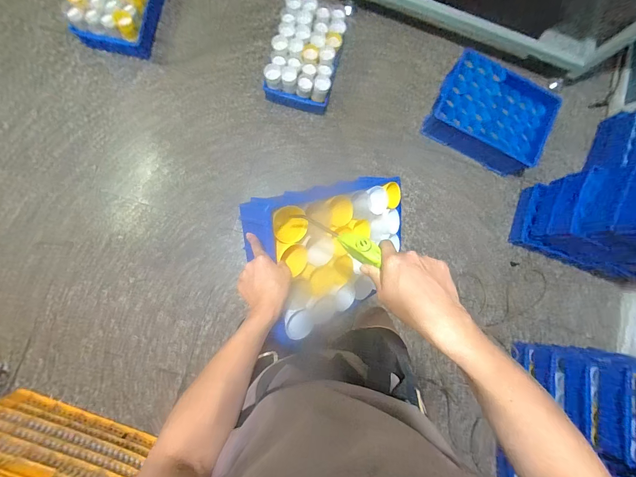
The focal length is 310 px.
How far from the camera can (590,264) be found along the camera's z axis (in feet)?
3.822

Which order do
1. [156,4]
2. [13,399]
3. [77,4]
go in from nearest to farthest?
[13,399] < [77,4] < [156,4]

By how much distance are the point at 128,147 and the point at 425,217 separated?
4.271ft

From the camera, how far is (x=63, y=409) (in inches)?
42.95

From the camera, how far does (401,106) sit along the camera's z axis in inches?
54.56

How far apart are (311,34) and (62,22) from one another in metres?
1.222

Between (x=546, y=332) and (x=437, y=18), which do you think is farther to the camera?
(x=437, y=18)

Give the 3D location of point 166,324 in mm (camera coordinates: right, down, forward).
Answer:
(-583, 330, 1183)

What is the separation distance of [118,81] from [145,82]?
11.7 centimetres

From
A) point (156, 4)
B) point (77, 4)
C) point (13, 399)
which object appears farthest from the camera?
point (156, 4)

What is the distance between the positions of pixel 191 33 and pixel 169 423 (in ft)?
5.432

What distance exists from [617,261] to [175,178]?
1668 mm

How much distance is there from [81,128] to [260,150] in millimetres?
762

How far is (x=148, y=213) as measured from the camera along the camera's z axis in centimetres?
123.6

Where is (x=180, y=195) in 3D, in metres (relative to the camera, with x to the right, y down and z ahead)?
(-0.567, -0.181, 1.260)

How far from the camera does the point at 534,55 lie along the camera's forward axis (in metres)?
1.430

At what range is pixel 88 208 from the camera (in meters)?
1.214

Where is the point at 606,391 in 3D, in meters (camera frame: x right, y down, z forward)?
(0.896, 0.475, 0.968)

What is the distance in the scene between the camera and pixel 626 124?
1.292 metres

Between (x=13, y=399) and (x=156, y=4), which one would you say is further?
(x=156, y=4)

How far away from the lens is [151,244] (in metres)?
1.214

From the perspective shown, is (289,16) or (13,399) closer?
(13,399)

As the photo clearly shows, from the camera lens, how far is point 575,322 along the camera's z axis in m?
1.309
